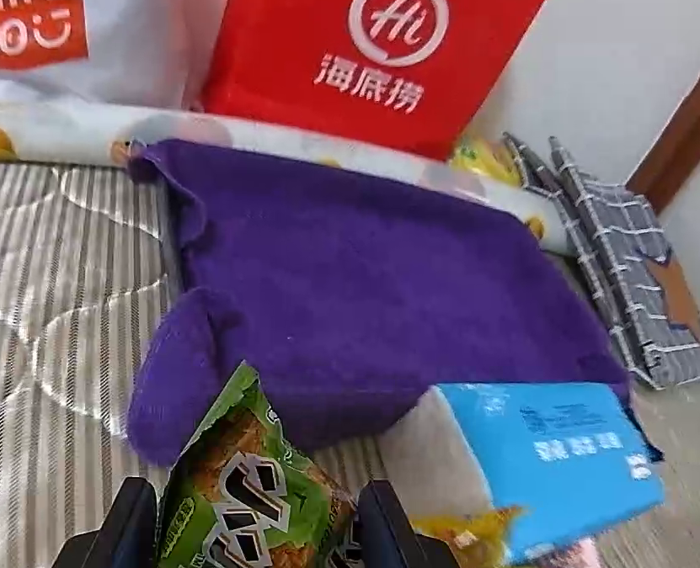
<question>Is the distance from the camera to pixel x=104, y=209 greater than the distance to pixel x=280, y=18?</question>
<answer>Nope.</answer>
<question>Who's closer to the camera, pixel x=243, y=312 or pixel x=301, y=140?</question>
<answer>pixel x=243, y=312</answer>
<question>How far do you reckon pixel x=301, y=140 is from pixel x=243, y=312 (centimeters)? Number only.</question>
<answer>16.2</answer>
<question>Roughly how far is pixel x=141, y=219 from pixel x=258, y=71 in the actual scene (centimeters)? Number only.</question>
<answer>16.2</answer>
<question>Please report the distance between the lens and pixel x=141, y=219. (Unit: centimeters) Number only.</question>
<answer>31.0</answer>
